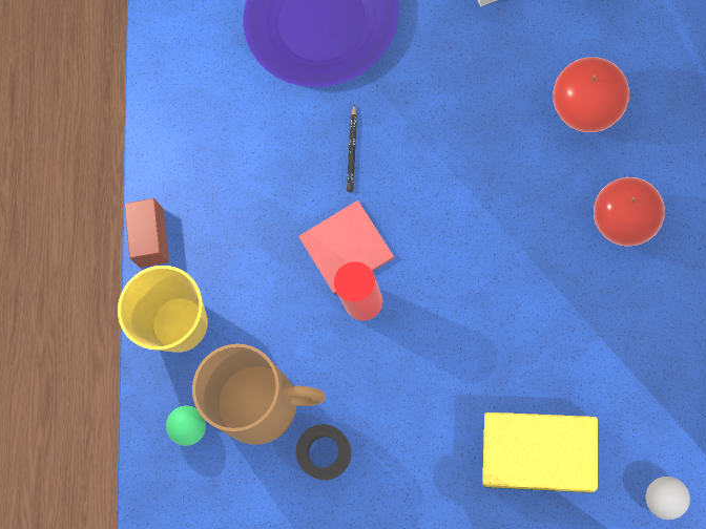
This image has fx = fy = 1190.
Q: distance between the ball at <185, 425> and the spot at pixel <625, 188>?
488 millimetres.

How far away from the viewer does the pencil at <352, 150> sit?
1256 millimetres.

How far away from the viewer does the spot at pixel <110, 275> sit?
1976 millimetres.

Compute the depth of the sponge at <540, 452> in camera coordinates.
1127 millimetres.

